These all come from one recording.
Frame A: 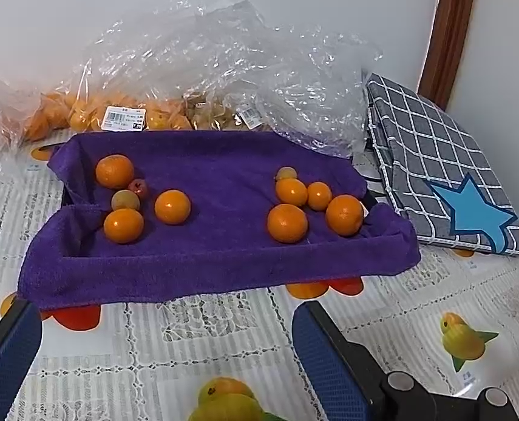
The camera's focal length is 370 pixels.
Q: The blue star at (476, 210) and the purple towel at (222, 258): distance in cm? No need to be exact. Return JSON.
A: {"estimate_cm": 39}
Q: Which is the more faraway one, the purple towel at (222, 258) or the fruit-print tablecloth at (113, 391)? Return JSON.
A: {"estimate": "purple towel"}
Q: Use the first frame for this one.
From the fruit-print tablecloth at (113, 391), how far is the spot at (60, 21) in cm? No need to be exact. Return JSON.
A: {"estimate_cm": 51}
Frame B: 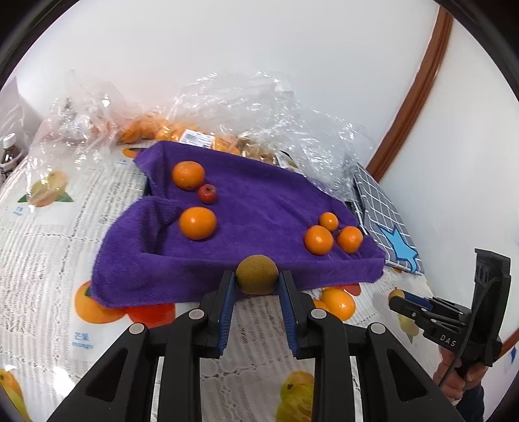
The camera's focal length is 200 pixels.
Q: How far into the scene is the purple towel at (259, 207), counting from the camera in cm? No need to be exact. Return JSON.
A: {"estimate_cm": 28}
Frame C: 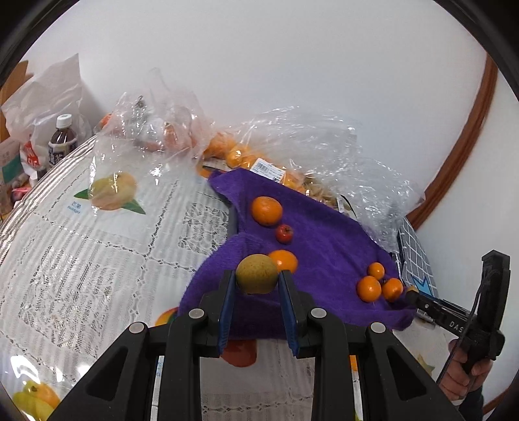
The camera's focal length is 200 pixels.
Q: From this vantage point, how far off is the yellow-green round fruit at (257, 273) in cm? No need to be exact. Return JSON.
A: {"estimate_cm": 12}
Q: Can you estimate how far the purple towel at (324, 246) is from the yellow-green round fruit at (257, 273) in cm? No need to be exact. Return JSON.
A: {"estimate_cm": 22}
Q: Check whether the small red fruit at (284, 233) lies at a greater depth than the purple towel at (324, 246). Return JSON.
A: {"estimate": false}
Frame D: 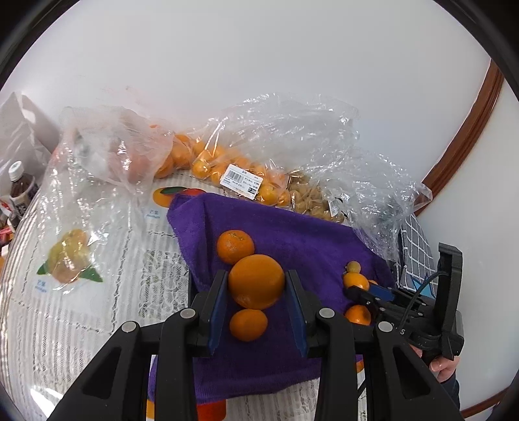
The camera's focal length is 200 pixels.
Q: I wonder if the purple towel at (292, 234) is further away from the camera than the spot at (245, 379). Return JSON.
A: {"estimate": true}
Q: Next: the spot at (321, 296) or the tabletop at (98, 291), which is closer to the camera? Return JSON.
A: {"estimate": "tabletop at (98, 291)"}
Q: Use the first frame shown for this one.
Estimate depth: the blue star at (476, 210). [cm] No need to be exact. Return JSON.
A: {"estimate_cm": 47}
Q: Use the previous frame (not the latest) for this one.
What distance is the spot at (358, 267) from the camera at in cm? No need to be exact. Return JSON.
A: {"estimate_cm": 30}
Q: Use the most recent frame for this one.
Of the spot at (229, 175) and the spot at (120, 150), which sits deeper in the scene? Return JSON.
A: {"estimate": "spot at (229, 175)"}
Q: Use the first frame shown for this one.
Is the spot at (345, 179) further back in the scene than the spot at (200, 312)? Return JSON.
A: {"estimate": true}
